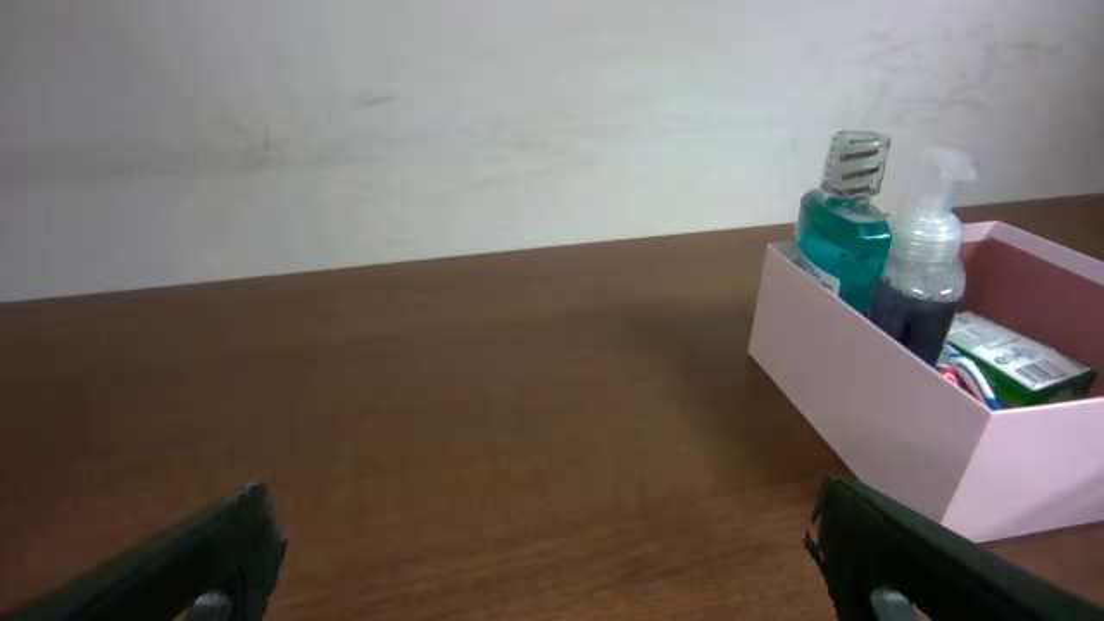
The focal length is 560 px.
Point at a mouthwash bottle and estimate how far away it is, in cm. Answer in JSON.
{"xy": [840, 223], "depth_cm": 33.2}
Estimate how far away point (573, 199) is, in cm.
61.9
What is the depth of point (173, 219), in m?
0.556
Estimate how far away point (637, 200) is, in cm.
63.5
